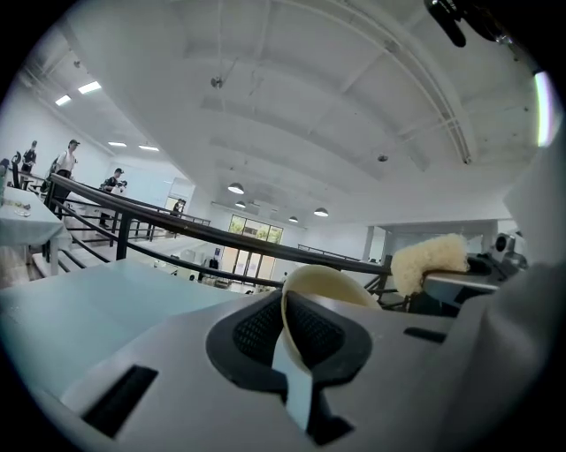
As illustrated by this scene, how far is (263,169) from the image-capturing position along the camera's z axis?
514.1 centimetres

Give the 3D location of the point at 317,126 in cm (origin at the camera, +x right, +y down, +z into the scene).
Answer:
(87.3, -245.1, 277.7)

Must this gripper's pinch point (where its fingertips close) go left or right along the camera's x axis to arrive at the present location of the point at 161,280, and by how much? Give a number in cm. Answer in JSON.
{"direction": "left", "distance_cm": 55.1}

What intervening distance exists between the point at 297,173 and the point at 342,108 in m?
2.98

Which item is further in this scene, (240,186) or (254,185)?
(254,185)

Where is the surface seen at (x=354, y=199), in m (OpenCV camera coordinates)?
(2.984, -1.104, 5.117)

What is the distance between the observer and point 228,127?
326.4 cm

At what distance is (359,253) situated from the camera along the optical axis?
4.56m

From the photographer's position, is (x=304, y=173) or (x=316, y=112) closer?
(x=316, y=112)

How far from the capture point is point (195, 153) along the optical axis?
348.6 cm

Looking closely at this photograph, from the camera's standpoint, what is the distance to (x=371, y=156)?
312.5cm

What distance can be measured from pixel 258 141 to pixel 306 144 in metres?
1.50

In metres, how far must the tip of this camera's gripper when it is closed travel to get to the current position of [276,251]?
0.67

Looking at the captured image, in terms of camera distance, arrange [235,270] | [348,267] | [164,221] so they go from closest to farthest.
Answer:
1. [164,221]
2. [348,267]
3. [235,270]

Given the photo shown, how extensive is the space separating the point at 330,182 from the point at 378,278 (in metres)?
3.77

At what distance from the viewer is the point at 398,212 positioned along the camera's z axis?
10.956 ft

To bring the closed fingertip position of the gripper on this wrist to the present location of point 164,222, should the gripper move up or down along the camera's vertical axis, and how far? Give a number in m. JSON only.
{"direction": "up", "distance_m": 0.078}

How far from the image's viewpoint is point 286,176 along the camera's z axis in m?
5.20

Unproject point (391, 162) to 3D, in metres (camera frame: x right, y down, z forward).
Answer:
(3.128, -1.832, 3.002)

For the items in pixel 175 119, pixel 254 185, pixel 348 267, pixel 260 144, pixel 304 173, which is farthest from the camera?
pixel 254 185

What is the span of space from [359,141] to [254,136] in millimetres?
2959

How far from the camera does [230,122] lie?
3.05m

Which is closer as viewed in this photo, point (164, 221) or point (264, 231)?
point (164, 221)

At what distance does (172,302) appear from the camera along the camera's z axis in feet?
1.20

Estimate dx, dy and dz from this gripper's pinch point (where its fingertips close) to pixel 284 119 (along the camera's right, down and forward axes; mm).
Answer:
(45, -2712, 2694)

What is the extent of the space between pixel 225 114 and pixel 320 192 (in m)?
4.58

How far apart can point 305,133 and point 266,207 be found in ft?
14.43
